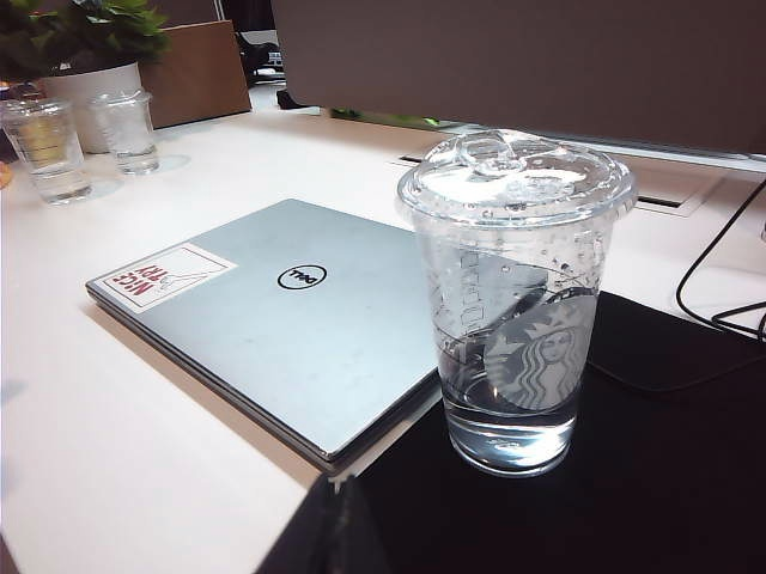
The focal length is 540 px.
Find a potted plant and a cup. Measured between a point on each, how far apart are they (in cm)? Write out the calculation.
Potted plant: pixel (90, 84), depth ≈ 88.8 cm
Cup: pixel (515, 300), depth ≈ 21.4 cm
Difference across the image ≈ 63.1 cm
Depth difference = 88.8 - 21.4 = 67.4 cm
Total distance = √(difference across the image² + depth difference²) = √(63.1² + 67.4²) = 92.3 cm
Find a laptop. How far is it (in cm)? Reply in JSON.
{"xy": [289, 311], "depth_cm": 40.3}
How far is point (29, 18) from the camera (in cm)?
83.0
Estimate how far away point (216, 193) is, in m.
0.72
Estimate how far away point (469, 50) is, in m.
0.76
